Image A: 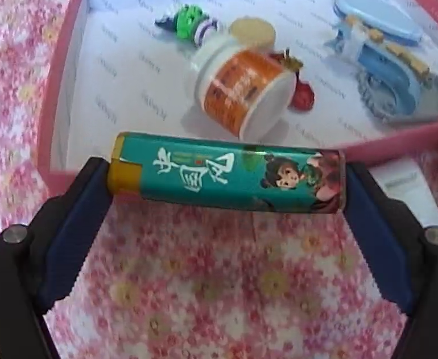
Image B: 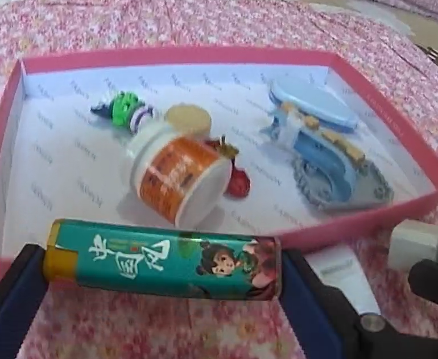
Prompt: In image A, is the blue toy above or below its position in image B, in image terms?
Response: above

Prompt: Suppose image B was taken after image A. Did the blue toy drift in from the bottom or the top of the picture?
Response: the top

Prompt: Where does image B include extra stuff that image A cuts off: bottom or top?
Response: top

